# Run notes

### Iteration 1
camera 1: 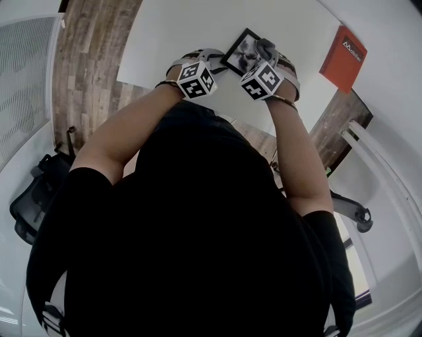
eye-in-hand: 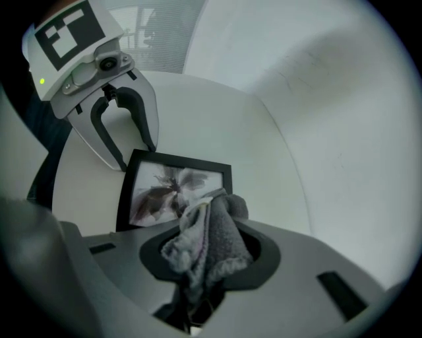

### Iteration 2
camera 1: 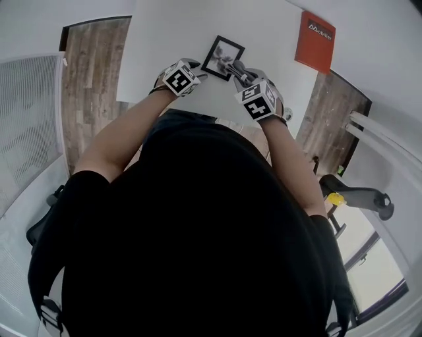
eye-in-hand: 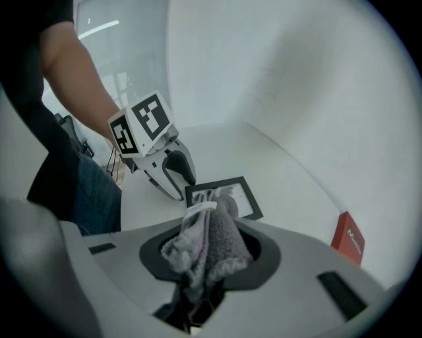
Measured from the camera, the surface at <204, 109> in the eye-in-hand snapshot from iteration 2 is 89.1 cm away.
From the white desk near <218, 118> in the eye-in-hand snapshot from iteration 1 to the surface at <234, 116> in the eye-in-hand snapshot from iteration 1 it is 5.6 cm.
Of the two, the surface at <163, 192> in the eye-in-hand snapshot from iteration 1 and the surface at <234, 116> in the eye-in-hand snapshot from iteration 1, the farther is the surface at <234, 116> in the eye-in-hand snapshot from iteration 1.
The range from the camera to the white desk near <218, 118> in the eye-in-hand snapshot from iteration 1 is 21.7 cm.
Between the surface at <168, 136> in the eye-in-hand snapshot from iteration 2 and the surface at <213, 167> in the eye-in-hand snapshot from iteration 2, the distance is 16.2 cm.
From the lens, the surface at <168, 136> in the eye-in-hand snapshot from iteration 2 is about 15.7 cm away.
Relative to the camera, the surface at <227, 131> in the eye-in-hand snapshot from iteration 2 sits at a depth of 44.1 cm.
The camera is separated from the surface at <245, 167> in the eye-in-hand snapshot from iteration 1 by 19.3 cm.
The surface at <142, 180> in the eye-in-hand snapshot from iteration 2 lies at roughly 24.4 cm from the camera.
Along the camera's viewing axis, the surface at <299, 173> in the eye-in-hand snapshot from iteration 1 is 27.0 cm out.
